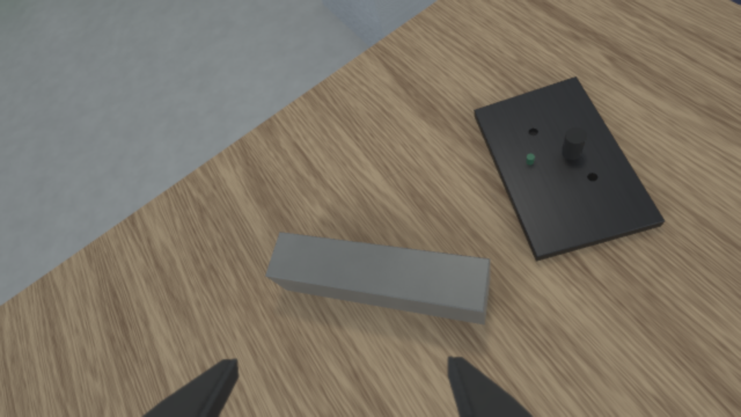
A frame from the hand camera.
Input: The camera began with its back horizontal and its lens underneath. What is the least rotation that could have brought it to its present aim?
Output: 30°.
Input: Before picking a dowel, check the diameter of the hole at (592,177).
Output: 0.007 m.
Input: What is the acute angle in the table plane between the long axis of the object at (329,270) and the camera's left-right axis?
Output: 13°.
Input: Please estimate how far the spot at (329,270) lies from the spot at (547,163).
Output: 0.170 m.
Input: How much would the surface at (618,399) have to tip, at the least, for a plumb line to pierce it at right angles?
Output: 0°.
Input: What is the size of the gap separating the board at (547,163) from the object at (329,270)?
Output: 0.031 m.
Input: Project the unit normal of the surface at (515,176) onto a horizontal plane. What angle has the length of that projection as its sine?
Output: 0°.
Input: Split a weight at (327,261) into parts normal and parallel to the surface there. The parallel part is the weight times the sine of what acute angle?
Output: 0°.
